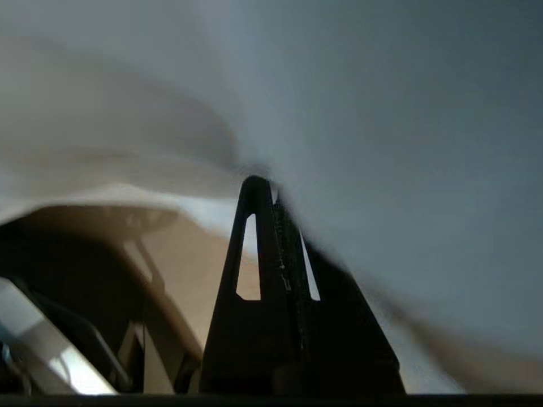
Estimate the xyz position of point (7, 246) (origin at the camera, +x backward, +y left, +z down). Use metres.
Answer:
(-0.559, 0.429, 0.069)

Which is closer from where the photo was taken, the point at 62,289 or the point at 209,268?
the point at 62,289

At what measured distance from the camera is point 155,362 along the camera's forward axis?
66.9 centimetres

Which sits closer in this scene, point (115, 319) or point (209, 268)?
point (115, 319)

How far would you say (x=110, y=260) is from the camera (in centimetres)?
72.0

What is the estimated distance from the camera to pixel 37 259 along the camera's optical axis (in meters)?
0.569

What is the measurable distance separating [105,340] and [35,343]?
104 millimetres

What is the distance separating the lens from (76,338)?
0.547 metres

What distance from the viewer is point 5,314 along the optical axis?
51.7cm

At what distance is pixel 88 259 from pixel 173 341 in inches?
10.02

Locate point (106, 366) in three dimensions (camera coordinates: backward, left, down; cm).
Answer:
(-57.8, 27.3, 26.8)

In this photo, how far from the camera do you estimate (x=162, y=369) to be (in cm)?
67.8

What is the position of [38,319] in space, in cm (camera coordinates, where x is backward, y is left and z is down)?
(-52.9, 35.5, 17.6)

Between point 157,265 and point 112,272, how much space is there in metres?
0.097

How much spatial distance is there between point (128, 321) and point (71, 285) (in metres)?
0.140

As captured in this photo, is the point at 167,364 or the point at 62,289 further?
the point at 167,364

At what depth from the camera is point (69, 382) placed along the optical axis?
22.19 inches

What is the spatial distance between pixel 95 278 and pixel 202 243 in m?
0.206

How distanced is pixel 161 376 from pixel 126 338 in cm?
9.8

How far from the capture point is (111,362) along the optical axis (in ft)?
1.903

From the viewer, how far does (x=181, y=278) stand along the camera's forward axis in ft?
2.515
